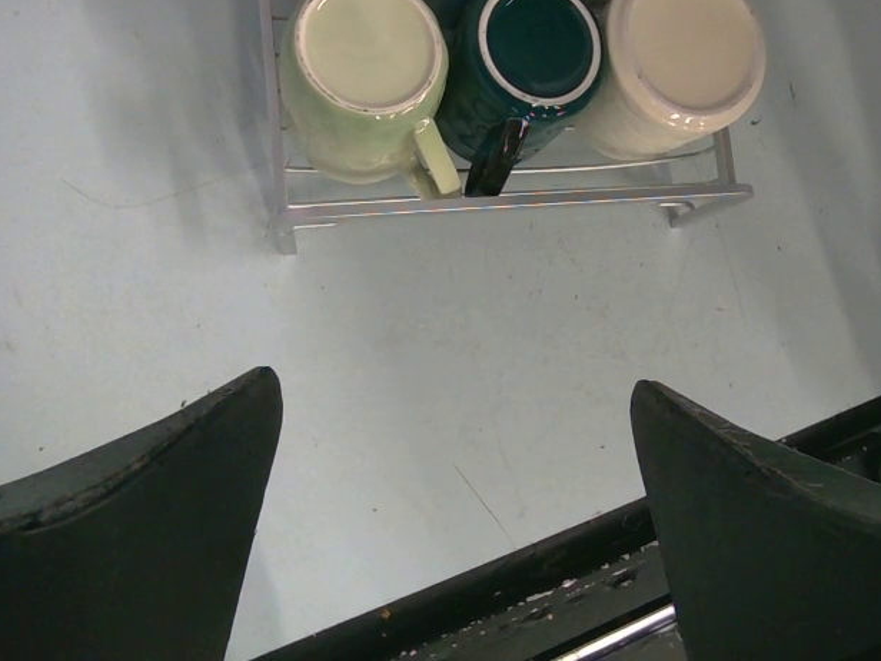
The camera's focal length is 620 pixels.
If this photo were mirrored by mistake, on which side of the cream mug seen at column 363, row 49 would the dark teal mug seen at column 528, row 45 appear, right or left?
A) left B) right
=> A
When the cream mug seen at column 363, row 49 is pulled away from the dark teal mug seen at column 528, row 45, which side of the cream mug seen at column 363, row 49 goes last, left or right?
A) left B) right
=> B
